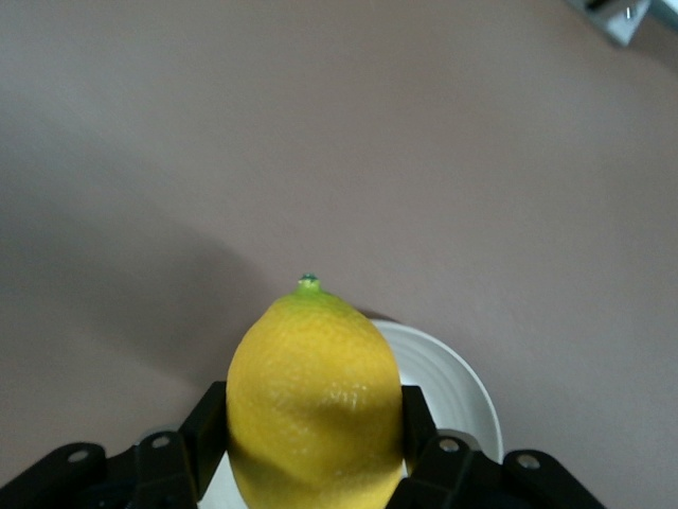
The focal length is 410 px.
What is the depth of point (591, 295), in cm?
32.9
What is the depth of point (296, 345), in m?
0.130
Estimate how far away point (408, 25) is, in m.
0.305
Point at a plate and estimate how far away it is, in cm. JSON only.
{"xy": [458, 398], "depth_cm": 28.5}
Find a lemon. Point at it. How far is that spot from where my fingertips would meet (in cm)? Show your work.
Where the fingertips would meet: pixel (316, 414), depth: about 16.4 cm
Lemon: pixel (314, 397), depth: about 12.1 cm
Ahead = object depth - fingertip depth = 12.1 - 16.4 = -4.3 cm
Right of the fingertips: about 0.2 cm
Down from the fingertips: about -2.2 cm
Distance = sqrt(ahead^2 + right^2 + down^2) = sqrt((-4.3)^2 + 0.2^2 + (-2.2)^2) = 4.8 cm
